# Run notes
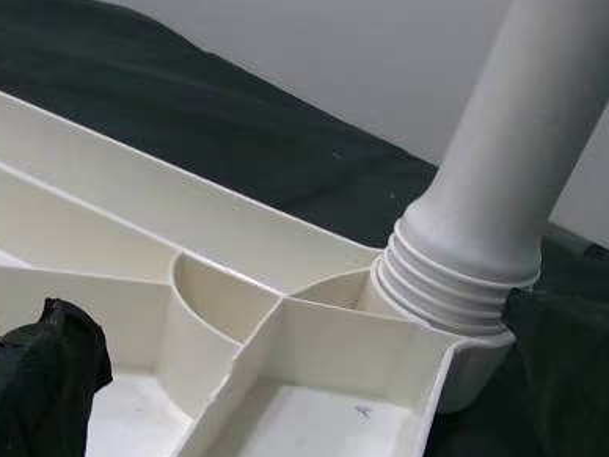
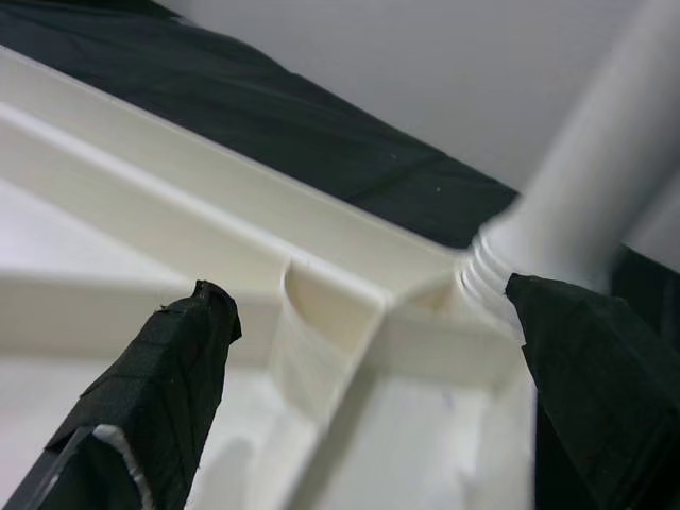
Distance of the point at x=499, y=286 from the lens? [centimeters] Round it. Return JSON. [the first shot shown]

{"value_cm": 22}

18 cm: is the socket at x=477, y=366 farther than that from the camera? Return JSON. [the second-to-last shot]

{"value": true}

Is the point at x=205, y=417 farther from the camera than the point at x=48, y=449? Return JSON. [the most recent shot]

{"value": true}

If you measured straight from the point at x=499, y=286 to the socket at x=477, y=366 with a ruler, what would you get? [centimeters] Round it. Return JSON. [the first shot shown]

{"value_cm": 3}

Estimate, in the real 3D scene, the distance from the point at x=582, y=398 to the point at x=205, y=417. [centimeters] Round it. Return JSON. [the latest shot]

{"value_cm": 7}

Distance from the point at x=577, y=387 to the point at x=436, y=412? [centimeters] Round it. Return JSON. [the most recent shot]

{"value_cm": 10}

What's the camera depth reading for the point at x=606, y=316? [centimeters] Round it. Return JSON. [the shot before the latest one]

{"value_cm": 9}

